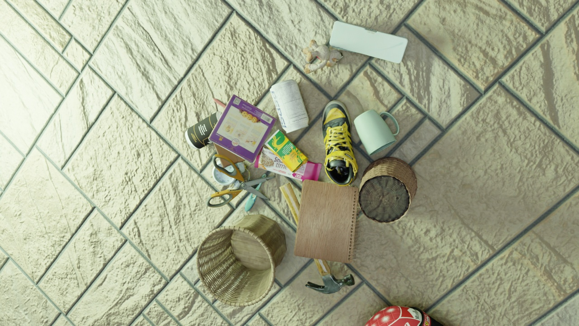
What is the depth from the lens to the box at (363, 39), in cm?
109.1
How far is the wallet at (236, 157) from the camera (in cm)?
122.0
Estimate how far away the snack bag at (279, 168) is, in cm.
122.0
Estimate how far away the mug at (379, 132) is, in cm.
111.1
